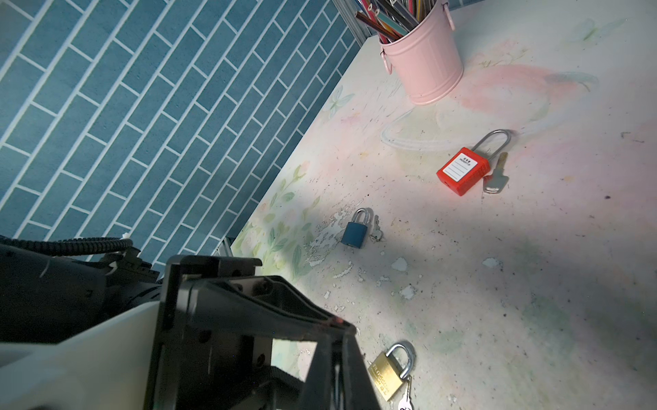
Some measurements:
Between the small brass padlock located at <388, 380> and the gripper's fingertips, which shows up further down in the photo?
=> the small brass padlock located at <388, 380>
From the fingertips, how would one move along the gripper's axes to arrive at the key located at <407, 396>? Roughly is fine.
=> 8cm to the right, 17cm down, 7cm forward
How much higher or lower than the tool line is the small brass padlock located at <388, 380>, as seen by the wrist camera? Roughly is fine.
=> 17cm down
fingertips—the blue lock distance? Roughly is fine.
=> 27cm
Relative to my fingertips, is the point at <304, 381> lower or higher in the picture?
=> lower
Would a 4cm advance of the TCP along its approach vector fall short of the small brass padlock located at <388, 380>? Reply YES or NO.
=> YES
